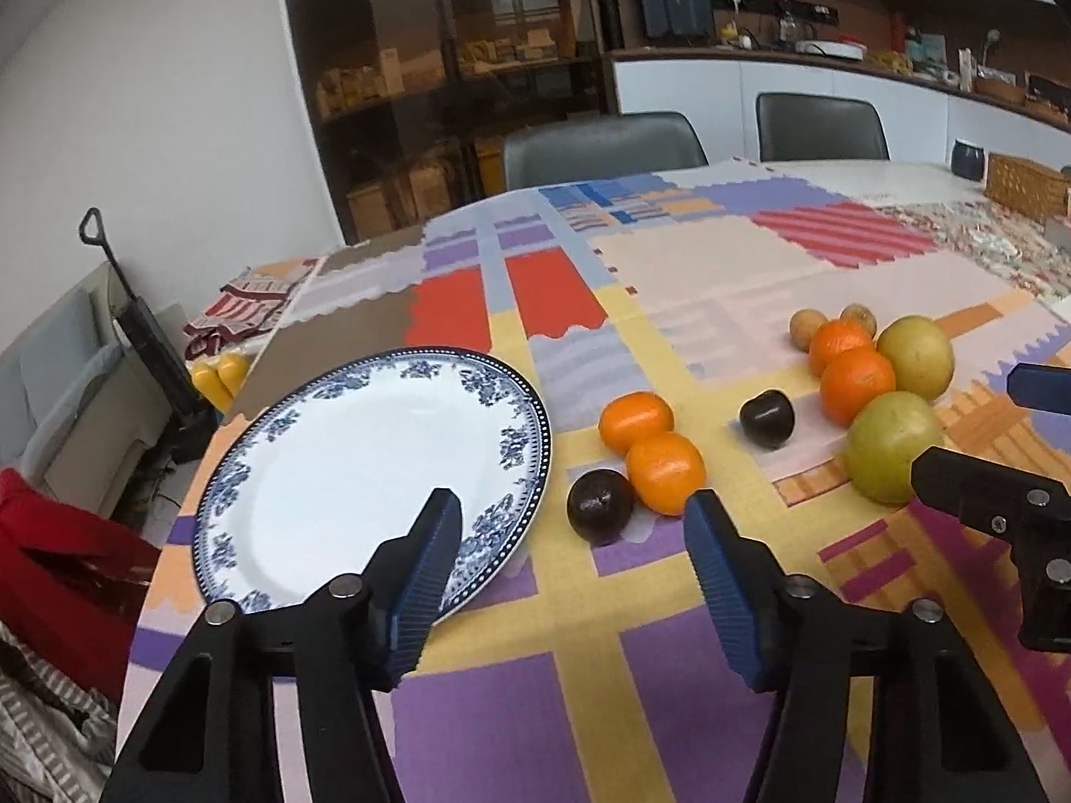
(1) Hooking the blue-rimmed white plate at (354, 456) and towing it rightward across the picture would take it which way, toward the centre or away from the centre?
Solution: toward the centre
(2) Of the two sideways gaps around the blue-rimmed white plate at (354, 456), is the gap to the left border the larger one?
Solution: no
